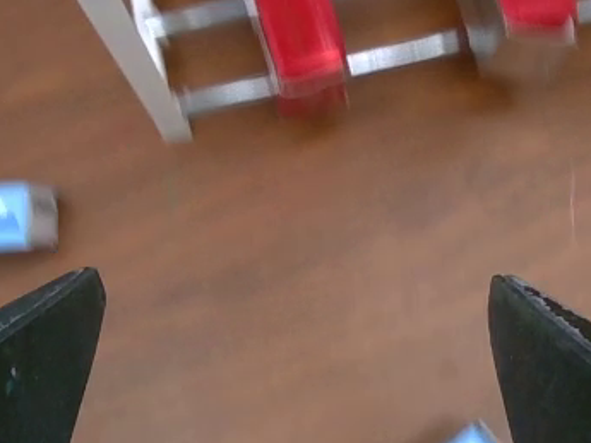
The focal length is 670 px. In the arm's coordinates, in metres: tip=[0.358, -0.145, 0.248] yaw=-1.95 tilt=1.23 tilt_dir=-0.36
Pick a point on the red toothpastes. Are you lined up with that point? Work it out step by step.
Red toothpastes: pixel (285, 0)
Spot straight below the gripper: (332, 381)
Offset right in the image ≈ -0.021 m
Offset up in the image ≈ 0.187 m
Image right, in the arm's axes = (cos(yaw), sin(yaw)) = (cos(-1.95), sin(-1.95)) = (-0.370, -0.929)
Image up, in the arm's axes = (-sin(yaw), cos(yaw)) = (0.929, -0.370)
Move = offset right * image right + offset up * image up = -0.021 * (-0.370, -0.929) + 0.187 * (0.929, -0.370) = (0.181, -0.050) m
New position = tip + move = (0.358, -0.145) + (0.181, -0.050) = (0.539, -0.195) m
Distance to move = sqrt(0.181^2 + (-0.050)^2) = 0.188 m
Lined up (within 0.02 m)? 0.188 >= 0.02, so no
